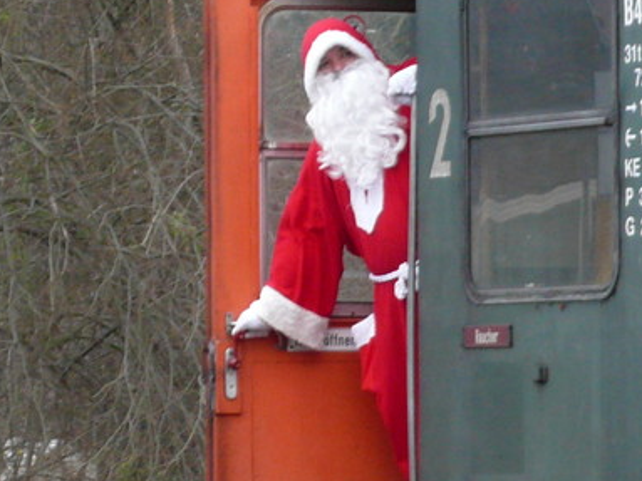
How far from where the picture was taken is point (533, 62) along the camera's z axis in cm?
1297

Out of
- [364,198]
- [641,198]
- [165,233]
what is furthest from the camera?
[165,233]

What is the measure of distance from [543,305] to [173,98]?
1168 centimetres

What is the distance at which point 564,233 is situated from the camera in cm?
1279

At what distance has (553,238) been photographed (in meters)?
12.8

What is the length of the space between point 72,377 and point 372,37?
924cm

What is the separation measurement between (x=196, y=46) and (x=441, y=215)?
11.7 m

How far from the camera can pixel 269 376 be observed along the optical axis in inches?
586

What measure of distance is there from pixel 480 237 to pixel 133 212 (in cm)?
1090

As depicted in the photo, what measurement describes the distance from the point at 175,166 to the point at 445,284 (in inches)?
425

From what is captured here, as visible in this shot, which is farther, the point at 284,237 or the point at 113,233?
the point at 113,233

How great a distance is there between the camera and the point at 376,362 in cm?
1450

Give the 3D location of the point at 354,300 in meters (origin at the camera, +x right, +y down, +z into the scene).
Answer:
(0.11, 0.19, 15.20)

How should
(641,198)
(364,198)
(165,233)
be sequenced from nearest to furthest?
(641,198), (364,198), (165,233)

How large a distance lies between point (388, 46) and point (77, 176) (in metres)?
8.93

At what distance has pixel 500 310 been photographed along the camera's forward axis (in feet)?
42.8

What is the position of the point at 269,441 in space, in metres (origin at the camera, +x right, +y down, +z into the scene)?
(-0.16, 0.62, 14.84)

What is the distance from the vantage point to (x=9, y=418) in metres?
23.7

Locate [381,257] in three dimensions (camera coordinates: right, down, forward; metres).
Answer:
(0.18, 0.05, 14.65)

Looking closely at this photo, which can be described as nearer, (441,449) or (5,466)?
(441,449)

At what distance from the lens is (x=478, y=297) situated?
1319 centimetres

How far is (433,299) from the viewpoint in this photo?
13.4 m
